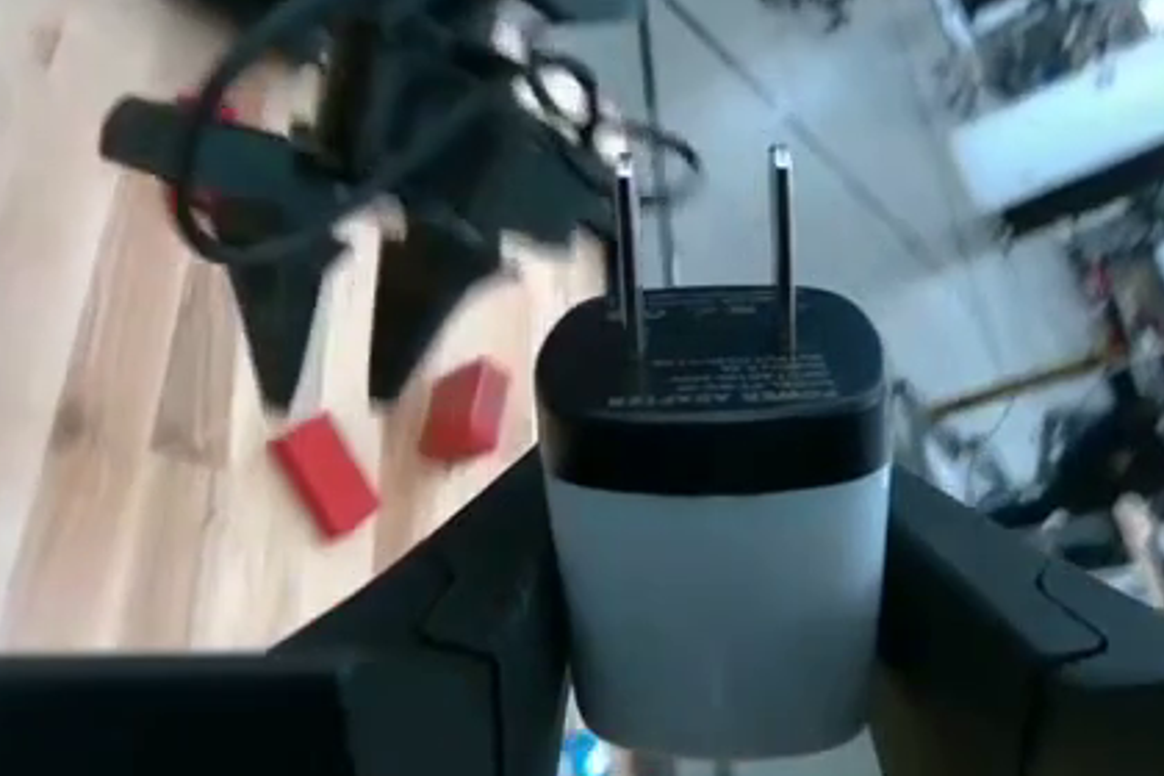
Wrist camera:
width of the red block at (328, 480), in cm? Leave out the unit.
3.4
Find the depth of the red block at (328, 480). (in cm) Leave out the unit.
47.8
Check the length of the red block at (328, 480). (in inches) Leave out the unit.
2.4
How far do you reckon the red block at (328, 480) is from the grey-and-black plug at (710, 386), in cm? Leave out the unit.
44.2
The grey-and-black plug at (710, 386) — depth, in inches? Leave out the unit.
3.0
